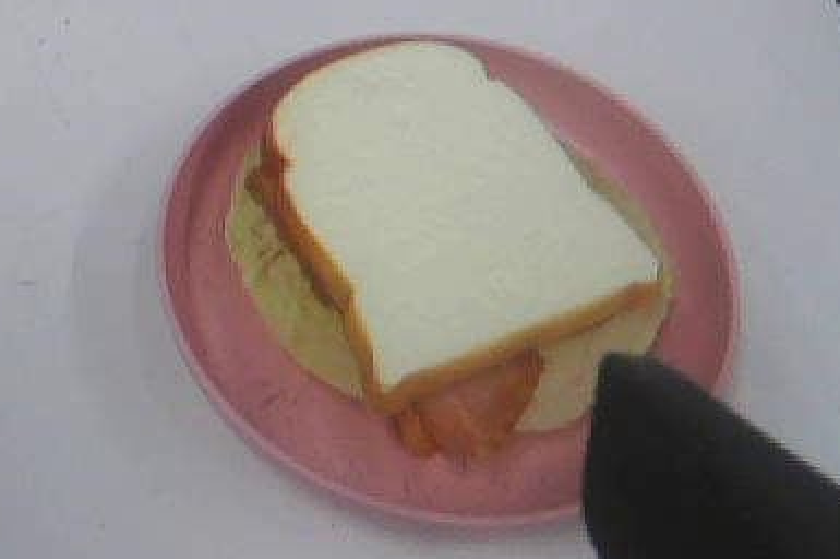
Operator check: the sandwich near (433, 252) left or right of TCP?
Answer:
right
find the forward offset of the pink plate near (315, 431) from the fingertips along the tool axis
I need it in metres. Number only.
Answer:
0.214
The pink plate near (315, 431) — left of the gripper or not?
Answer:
no
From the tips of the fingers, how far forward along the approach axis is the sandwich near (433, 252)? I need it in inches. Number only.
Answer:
8.9
